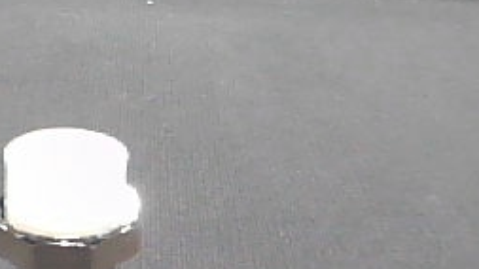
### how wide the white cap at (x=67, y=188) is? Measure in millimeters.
37

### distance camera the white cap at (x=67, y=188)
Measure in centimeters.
27.9

